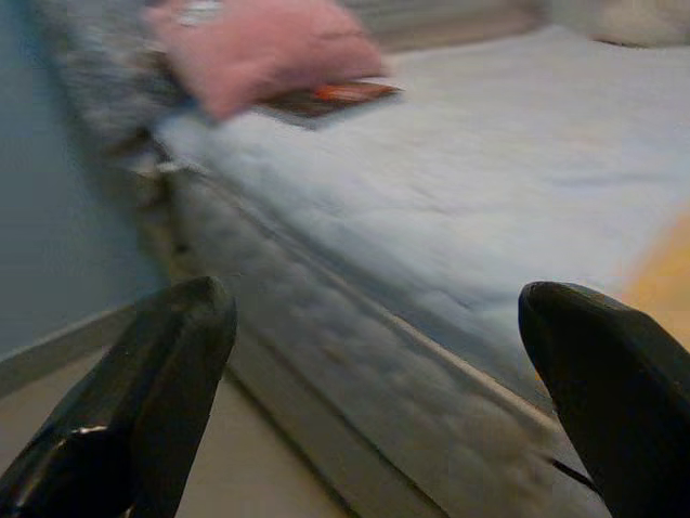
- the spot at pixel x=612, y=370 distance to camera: 0.073 m
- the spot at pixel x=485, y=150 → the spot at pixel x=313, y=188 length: 0.214 m
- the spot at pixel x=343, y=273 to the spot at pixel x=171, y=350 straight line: 0.392 m
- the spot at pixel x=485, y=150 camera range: 0.532 m
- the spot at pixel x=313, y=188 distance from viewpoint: 0.523 m
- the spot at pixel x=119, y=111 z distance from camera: 0.769 m
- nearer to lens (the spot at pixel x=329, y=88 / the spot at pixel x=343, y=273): the spot at pixel x=343, y=273
